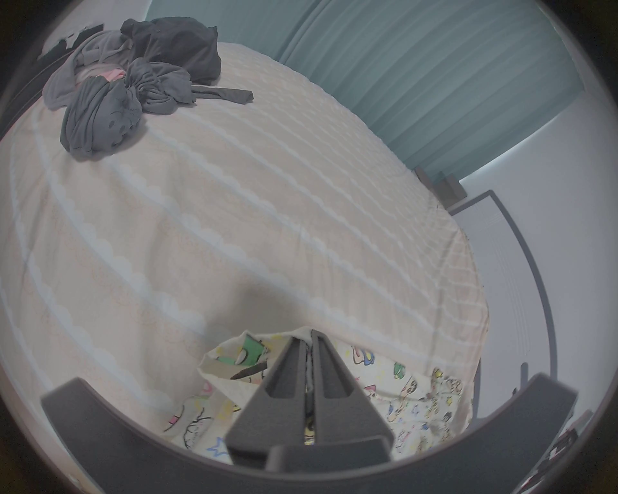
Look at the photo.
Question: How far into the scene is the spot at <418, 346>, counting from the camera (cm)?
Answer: Approximately 27.4 centimeters.

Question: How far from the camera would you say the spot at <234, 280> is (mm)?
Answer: Approximately 155 millimeters.

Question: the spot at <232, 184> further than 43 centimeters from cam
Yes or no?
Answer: No.

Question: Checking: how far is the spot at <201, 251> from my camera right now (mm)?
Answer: Approximately 148 millimeters.

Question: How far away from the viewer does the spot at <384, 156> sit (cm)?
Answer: Approximately 70.9 centimeters.

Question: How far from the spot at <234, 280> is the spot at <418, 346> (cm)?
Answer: Approximately 36.6 centimeters.

